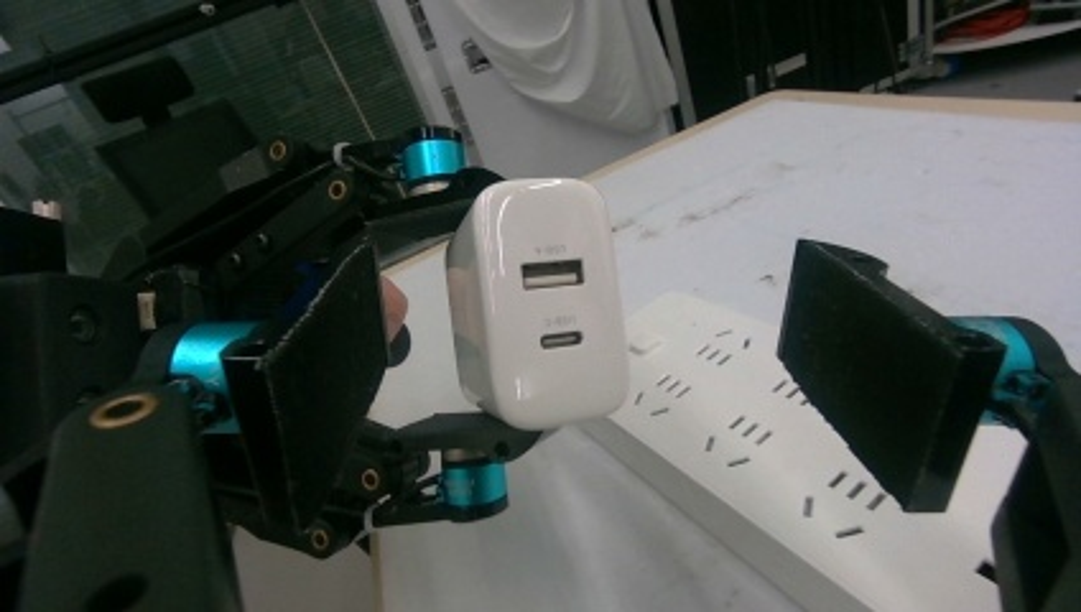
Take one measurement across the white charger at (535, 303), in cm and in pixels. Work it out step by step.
Physical span ≈ 4.7 cm
Endpoints: (520, 179), (550, 427)
Span in the image = √((550 - 520)² + (427 - 179)²) = 250 px
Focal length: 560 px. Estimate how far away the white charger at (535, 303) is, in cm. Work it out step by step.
Distance from the camera = focal length × physical span / span in the image = 560 × 4.7 / 250 = 10.5 cm
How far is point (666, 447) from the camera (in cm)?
21.4
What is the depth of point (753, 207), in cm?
42.4
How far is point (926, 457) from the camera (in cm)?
7.3
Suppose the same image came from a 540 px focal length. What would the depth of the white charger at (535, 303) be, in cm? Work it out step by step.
Distance from the camera = focal length × physical span / span in the image = 540 × 4.7 / 250 = 10.2 cm
